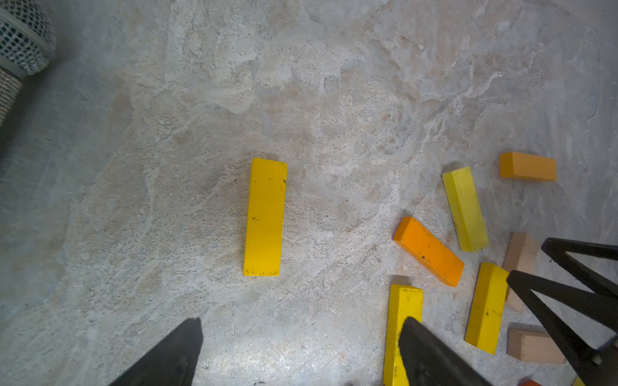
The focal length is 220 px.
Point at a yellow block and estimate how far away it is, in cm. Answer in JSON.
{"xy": [269, 172], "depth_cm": 17.7}
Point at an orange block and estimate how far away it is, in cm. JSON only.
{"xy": [415, 239], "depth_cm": 21.5}
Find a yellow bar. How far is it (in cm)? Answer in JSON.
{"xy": [406, 296], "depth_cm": 20.6}
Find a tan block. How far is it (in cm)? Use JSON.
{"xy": [520, 260], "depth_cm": 26.0}
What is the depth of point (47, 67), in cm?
15.0
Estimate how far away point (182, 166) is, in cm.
17.1
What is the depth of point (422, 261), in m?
0.223
